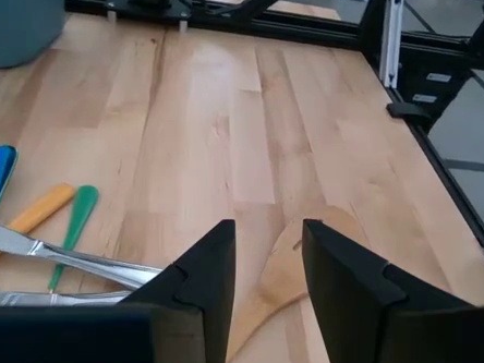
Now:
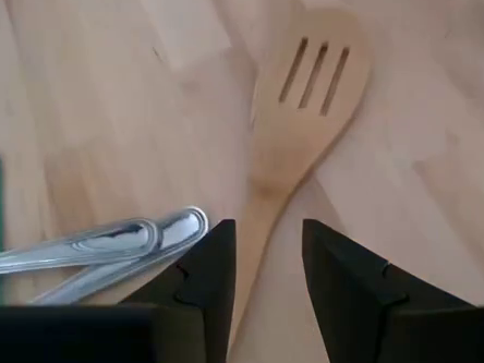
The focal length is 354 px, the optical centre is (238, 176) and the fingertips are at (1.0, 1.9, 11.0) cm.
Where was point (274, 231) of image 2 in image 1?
[261, 326]
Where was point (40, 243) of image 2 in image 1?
[103, 257]
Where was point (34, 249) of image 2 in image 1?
[98, 258]
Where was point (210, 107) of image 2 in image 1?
[248, 231]
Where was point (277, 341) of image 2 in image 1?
out of view
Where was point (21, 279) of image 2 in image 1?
[73, 277]
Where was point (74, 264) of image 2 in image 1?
[116, 279]
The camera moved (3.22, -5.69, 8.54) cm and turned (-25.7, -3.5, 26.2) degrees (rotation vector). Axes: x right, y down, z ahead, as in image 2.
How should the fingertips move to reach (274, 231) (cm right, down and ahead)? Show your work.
Same point in image 1: (261, 326)
Lens distortion: small
Corrected for the turn = (261, 326) rotated by (25.7, 3.5, -26.2) degrees = (305, 136)
Shift in y = 136 - 231 = -95 px
Pixels from centre = 136 - 176 = -40 px
Depth = (focal length * move down - pixels from centre * move ahead) / shift = (354 * (-5.69) - (-40) * 8.54) / (-95) = (-2014.26 - (-341.6)) / (-95) = -1672.66 / (-95) = 17.6 cm
Right of the camera = (x - centre x) * depth / focal length = (274 - 238) * 17.6 / 354 = 1.8 cm
Down from the camera = (y - centre y) * depth / focal length = (231 - 176) * 17.6 / 354 = 2.7 cm
From the fingertips = (right, down, depth) - fingertips = (1.8, 2.7, 17.6) - (1.0, 1.9, 11.0) = (0.8, 0.8, 6.6) cm
Would the fingertips close on that exact spot? no
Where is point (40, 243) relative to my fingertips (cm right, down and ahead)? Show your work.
Same point in image 1: (103, 257)
Lens distortion: small
Corrected for the turn = (103, 257) rotated by (25.7, 3.5, -26.2) degrees = (143, 146)
Shift in x = 143 - 40 = 103 px
Pixels from centre = 143 - 238 = -95 px
Depth = (focal length * move right - pixels from centre * move ahead) / shift = (354 * 3.22 - (-95) * 8.54) / 103 = (1139.88 - (-811.3)) / 103 = 1951.18 / 103 = 18.9 cm
Right of the camera = (x - centre x) * depth / focal length = (40 - 238) * 18.9 / 354 = -10.6 cm
Down from the camera = (y - centre y) * depth / focal length = (243 - 176) * 18.9 / 354 = 3.6 cm
From the fingertips = (right, down, depth) - fingertips = (-10.6, 3.6, 18.9) - (1.0, 1.9, 11.0) = (-11.6, 1.7, 7.9) cm
Would the fingertips close on that exact spot? no
